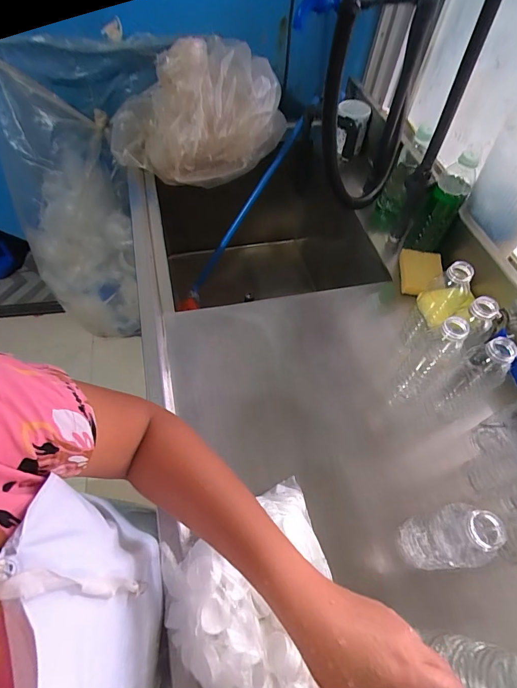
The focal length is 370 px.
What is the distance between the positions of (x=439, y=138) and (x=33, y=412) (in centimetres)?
69.6

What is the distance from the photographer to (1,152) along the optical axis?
1107mm

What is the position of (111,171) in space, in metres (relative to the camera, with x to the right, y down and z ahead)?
(-0.474, -0.558, 1.208)

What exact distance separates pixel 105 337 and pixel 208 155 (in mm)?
1058

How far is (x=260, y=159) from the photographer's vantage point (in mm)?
993

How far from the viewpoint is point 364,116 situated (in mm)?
927

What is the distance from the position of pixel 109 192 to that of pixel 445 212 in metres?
1.026

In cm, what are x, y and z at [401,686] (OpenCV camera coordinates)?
(9.8, 23.6, 25.5)

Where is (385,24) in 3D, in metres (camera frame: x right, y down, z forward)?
(0.310, -0.780, 0.908)

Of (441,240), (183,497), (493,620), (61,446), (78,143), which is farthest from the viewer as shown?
(78,143)

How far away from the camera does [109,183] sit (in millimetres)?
1212

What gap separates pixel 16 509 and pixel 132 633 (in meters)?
0.171

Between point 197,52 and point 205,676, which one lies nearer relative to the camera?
point 205,676

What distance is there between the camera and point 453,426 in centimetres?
58.4

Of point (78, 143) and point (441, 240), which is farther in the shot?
point (78, 143)

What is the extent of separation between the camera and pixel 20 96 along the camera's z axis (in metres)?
1.049

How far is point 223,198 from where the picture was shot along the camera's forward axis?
3.823 feet

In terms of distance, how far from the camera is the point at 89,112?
1.143m

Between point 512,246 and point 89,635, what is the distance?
842mm

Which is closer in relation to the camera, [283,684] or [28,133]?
[283,684]

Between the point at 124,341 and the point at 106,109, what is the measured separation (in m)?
0.903

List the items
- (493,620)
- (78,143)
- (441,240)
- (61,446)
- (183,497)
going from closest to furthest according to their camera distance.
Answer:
1. (61,446)
2. (183,497)
3. (493,620)
4. (441,240)
5. (78,143)

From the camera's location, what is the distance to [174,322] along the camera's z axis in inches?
26.28
